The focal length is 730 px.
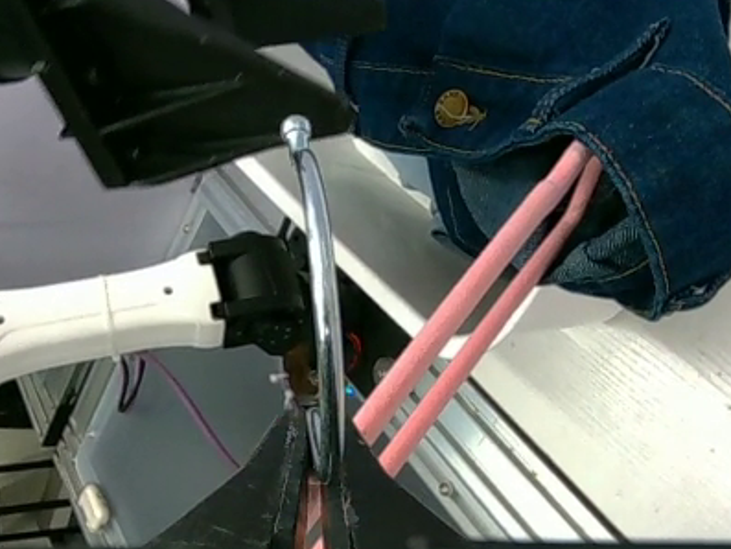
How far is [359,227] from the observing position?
0.481 m

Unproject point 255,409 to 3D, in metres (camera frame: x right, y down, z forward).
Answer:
(-0.115, 0.141, 0.741)

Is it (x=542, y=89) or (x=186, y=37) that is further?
(x=542, y=89)

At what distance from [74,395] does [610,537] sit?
81.0cm

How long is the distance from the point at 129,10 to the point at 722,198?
0.194 meters

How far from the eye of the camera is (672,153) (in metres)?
0.239

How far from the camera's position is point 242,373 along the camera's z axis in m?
0.762

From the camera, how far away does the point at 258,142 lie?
9.57 inches

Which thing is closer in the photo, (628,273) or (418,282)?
(628,273)

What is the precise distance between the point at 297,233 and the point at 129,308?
22.1cm

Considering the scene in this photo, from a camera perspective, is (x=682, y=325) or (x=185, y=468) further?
(x=185, y=468)

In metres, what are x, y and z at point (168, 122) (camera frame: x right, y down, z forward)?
(-0.066, -0.051, 0.242)

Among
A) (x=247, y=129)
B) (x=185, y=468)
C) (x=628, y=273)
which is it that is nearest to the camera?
(x=247, y=129)

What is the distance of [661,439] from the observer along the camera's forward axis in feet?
1.520

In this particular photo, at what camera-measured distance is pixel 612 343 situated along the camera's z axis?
1.622 feet

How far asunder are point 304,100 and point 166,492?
71.3cm

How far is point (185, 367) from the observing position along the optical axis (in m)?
0.839

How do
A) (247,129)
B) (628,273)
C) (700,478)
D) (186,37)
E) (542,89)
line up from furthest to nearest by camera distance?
(700,478), (542,89), (628,273), (247,129), (186,37)

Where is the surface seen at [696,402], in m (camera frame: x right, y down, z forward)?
(0.203, 0.079, 0.453)

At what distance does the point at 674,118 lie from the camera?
24.2 cm

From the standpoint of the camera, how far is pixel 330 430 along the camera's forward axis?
0.399 ft

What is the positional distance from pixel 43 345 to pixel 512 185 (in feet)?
1.184

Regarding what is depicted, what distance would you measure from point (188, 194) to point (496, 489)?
516 mm
